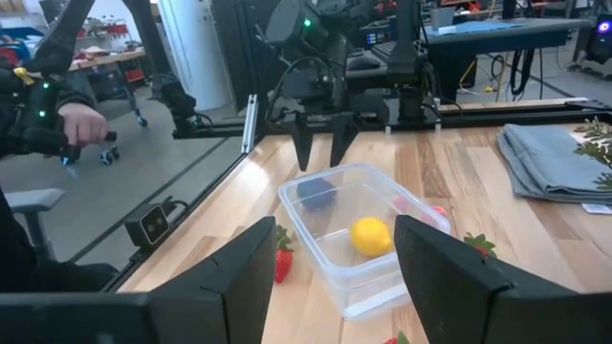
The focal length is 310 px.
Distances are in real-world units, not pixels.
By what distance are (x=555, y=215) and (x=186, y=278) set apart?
46.6cm

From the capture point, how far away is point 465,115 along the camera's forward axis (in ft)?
2.327

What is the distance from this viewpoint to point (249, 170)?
62.3 centimetres

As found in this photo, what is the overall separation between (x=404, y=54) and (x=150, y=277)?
584 mm

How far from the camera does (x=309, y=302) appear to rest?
0.316 meters

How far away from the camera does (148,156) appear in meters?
3.297

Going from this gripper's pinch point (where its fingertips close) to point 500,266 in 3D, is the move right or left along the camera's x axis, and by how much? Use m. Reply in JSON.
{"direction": "right", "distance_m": 0.032}

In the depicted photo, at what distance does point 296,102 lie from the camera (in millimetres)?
451

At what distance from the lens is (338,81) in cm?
42.5

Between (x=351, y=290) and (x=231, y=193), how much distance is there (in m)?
0.344

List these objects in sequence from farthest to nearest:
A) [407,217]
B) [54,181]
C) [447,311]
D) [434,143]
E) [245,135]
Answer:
[54,181]
[245,135]
[434,143]
[407,217]
[447,311]

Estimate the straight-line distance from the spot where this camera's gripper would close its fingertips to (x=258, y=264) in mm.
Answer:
37

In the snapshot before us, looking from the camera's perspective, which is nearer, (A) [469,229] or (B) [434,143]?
(A) [469,229]

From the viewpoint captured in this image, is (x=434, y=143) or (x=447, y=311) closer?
(x=447, y=311)

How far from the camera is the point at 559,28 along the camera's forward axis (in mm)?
966

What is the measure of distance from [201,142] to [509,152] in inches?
27.46

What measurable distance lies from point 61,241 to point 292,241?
2.305 metres

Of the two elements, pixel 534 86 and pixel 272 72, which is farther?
pixel 534 86

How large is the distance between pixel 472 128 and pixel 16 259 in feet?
3.416

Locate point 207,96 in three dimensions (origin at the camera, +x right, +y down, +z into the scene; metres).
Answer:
(-1.421, -1.128, 4.423)

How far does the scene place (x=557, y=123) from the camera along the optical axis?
633 millimetres

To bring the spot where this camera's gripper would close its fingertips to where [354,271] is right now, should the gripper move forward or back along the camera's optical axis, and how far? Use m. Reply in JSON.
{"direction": "forward", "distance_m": 0.124}

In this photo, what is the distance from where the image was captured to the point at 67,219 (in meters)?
2.283

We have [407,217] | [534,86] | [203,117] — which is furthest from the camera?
[534,86]

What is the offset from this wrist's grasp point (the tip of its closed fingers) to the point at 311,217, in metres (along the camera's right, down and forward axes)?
(-0.006, 0.035, 0.284)

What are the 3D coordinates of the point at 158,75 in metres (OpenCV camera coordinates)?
(-0.371, -0.249, 0.767)

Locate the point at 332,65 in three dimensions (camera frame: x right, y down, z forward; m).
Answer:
(0.034, -0.152, 0.429)
